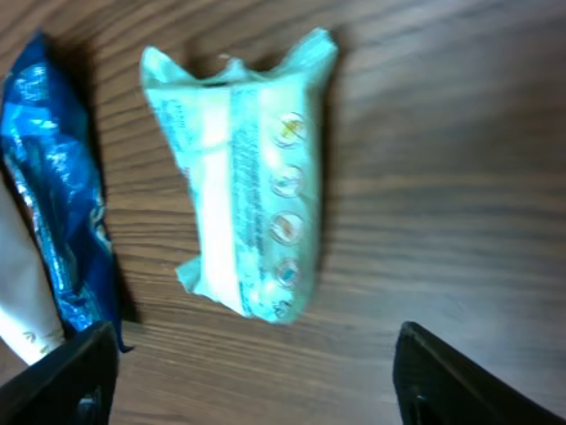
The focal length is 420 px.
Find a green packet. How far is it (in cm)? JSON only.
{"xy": [238, 117], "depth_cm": 14.5}
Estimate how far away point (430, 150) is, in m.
0.156
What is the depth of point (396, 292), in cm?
18.2
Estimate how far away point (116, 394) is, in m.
0.323
